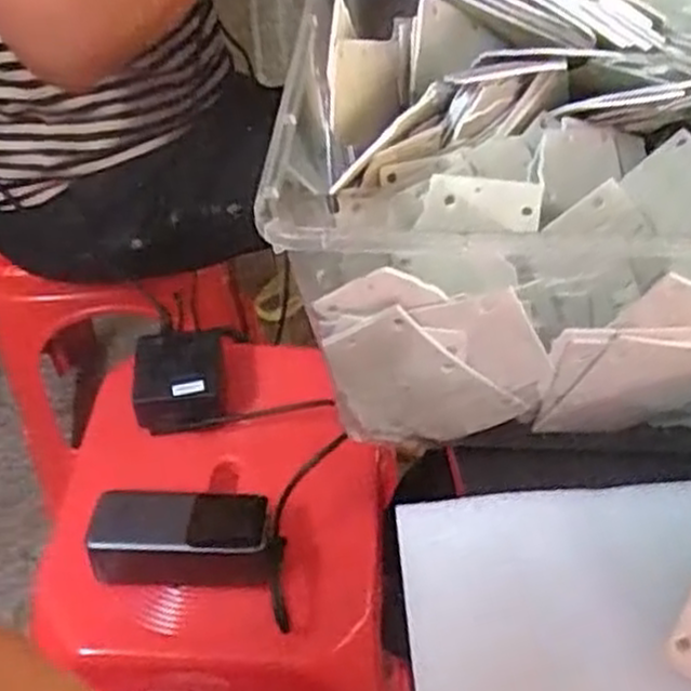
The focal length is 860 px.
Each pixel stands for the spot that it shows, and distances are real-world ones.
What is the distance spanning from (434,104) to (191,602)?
0.42 m

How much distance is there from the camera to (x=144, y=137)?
82.0 cm

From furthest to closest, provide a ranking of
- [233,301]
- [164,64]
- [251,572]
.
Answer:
1. [233,301]
2. [164,64]
3. [251,572]

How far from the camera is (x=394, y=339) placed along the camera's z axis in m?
0.33

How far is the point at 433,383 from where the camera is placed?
0.35m

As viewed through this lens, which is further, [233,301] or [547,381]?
[233,301]

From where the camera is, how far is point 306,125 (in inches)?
16.74

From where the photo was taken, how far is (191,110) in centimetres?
86.3

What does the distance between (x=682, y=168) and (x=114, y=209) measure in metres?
0.57

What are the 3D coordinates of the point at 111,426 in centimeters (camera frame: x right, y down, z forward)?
(-20.8, 7.2, 77.3)

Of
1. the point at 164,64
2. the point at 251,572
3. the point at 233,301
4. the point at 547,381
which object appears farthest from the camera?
the point at 233,301

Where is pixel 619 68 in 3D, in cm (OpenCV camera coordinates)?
(14.7, -14.9, 45.5)

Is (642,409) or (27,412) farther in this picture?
(27,412)

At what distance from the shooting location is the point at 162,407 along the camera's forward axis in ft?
2.42

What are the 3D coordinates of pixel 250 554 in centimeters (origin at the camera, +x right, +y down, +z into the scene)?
(-7.0, 15.4, 63.9)

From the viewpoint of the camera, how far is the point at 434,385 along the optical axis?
0.35 meters

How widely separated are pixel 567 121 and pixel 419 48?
0.314ft

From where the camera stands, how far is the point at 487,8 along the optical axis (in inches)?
17.44

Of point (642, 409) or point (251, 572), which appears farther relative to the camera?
point (251, 572)

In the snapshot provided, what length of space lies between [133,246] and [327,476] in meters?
0.33

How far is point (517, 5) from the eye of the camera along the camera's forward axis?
1.424 ft

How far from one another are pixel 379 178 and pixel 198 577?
0.37 metres

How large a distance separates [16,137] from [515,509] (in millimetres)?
638
